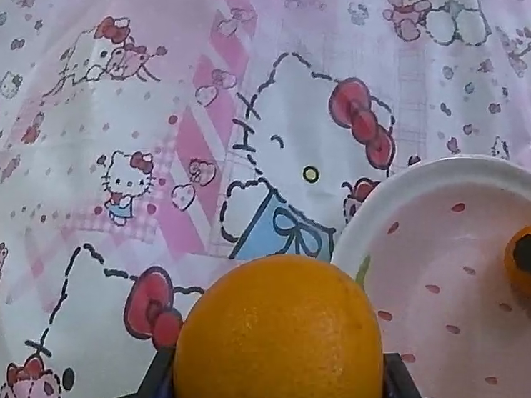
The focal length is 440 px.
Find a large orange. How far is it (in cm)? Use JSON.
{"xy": [276, 370], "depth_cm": 8.9}
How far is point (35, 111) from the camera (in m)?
0.222
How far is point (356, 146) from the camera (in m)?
0.240
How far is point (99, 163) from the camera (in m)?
0.196
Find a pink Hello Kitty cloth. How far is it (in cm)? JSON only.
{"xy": [269, 2], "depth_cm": 25.5}
